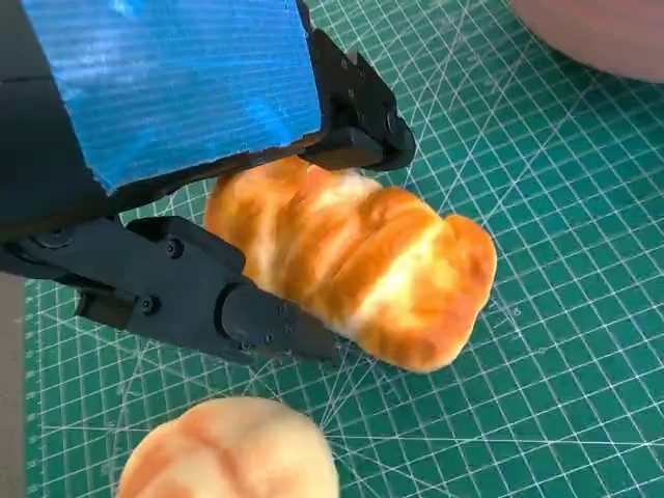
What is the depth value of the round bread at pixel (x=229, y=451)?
11.8 cm

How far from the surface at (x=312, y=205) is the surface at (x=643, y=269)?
12.7 cm

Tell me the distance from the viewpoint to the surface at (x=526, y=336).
15.1 cm

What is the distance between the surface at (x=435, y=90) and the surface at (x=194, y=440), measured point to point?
18.2 cm

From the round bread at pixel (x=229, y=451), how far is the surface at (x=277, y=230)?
7.0 cm

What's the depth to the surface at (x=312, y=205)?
13.8 cm

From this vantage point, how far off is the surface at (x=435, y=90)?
19.9 cm

